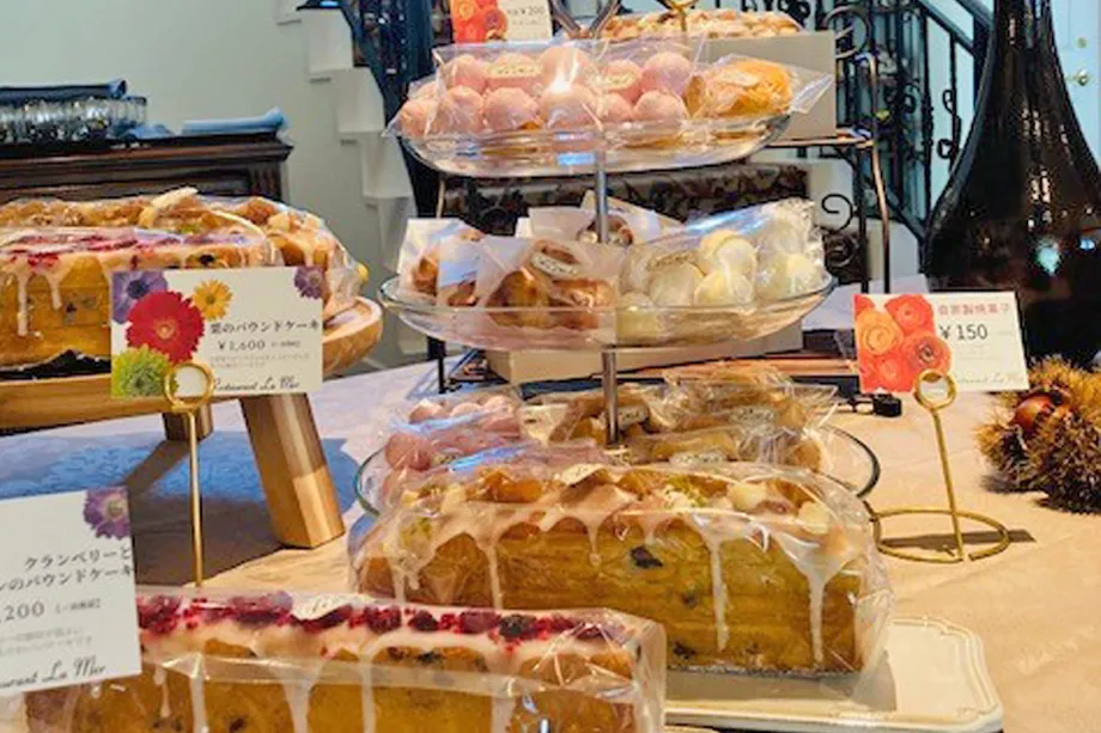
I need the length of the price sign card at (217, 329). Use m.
Roughly 0.087 m.
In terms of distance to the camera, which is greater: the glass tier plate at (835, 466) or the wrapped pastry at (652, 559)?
The glass tier plate.
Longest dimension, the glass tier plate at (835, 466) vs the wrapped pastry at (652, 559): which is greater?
The glass tier plate.
